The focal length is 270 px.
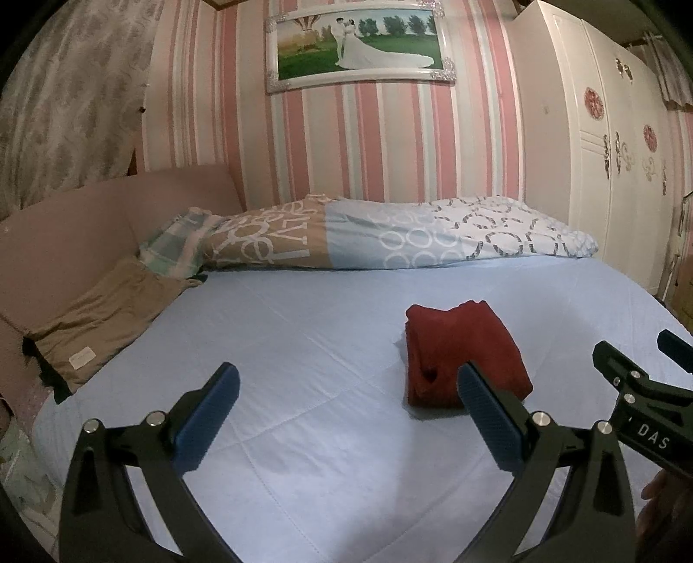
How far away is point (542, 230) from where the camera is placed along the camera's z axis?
964mm

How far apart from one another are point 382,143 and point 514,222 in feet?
3.509

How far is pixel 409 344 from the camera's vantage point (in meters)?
0.515

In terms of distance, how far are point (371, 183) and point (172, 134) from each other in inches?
55.75

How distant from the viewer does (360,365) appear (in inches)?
19.97

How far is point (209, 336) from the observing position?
2.053 feet

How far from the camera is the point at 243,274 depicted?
1022 mm

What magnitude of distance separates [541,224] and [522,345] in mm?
867

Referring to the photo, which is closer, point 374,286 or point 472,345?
point 472,345

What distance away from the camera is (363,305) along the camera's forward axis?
726 millimetres

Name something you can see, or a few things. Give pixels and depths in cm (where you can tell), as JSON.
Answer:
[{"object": "pale blue bed sheet", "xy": [303, 347], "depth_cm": 57.7}, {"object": "tan garment", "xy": [100, 321]}, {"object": "rolled patterned duvet", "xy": [390, 234], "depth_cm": 95.9}, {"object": "folded red garment", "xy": [459, 347], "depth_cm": 43.4}]

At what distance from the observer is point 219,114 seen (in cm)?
161.8

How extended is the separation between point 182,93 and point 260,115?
0.634m

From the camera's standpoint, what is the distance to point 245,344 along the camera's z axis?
59.4 centimetres

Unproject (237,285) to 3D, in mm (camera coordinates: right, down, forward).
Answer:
(-404, -1, 927)

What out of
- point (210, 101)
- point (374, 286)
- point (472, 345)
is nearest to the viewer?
point (472, 345)

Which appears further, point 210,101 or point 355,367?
point 210,101

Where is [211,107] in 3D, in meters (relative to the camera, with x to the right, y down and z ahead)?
(-1.061, -1.401, 1.549)
